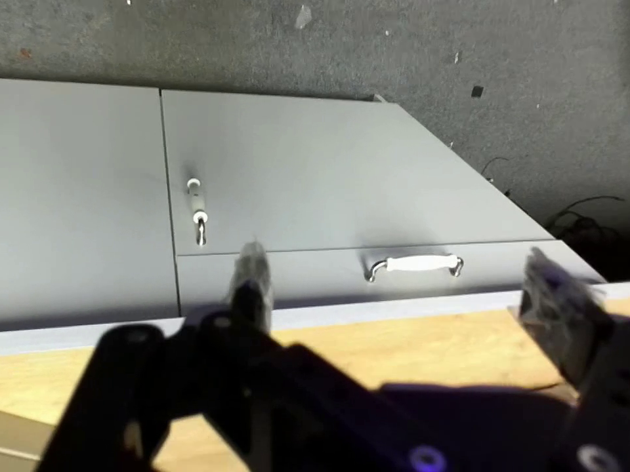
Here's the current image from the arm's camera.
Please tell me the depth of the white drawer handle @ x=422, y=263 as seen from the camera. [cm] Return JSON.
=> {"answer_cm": 52.8}
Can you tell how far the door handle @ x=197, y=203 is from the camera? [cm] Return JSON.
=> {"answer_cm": 59.0}
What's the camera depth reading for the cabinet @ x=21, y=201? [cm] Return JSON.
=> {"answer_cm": 54.4}
